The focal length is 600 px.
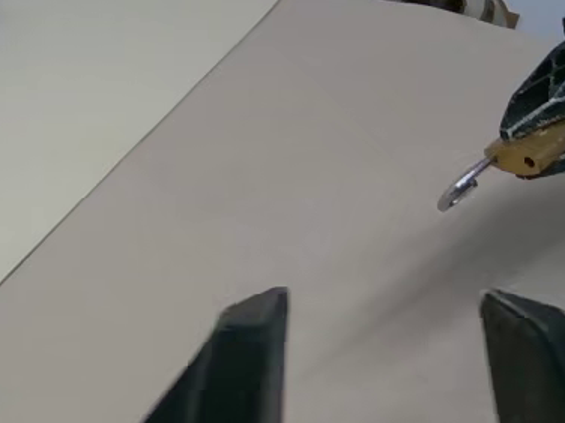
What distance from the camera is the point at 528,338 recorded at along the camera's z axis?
7.8 centimetres

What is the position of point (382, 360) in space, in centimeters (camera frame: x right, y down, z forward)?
(4.7, 7.1, 27.4)

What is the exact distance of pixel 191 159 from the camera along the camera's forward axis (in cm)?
38.9

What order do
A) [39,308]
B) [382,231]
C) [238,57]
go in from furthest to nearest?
[238,57] → [382,231] → [39,308]

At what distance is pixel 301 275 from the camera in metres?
0.315

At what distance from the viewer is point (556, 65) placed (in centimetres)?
20.5

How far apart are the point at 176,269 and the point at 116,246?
0.035 metres

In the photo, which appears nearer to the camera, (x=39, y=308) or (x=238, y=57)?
(x=39, y=308)

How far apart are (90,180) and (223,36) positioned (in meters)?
0.228

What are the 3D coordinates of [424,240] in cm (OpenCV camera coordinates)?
(8.3, 1.7, 34.3)

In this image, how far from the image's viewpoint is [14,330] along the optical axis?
27.4cm

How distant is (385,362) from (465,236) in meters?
0.111

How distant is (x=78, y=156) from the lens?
378 mm

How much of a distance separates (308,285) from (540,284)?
0.131 m

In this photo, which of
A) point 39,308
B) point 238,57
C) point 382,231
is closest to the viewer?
point 39,308

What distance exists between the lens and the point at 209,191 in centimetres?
36.5

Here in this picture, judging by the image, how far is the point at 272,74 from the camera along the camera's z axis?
0.493 meters

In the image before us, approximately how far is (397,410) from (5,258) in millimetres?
205

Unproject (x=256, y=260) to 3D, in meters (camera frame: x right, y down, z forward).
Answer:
(-0.014, 0.026, 0.321)

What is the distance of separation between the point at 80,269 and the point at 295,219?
0.395 feet

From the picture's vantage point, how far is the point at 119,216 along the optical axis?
33.9 cm

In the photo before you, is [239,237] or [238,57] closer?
[239,237]

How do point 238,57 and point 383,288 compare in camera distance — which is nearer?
point 383,288
